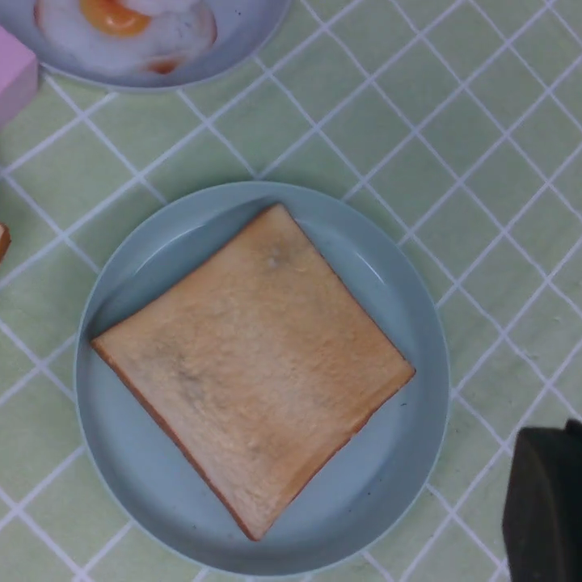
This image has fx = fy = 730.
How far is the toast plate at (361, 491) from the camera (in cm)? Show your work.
Physical size ~ 18.4 cm
Opposite edges: (74, 379), (448, 379)
Size in the image = 448 - 74 = 374 px
Depth = focal length * physical size / size in the image = 730 * 18.4 / 374 = 35.9 cm
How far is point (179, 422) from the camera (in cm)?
32.3
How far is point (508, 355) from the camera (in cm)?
41.0
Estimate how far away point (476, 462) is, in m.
0.39
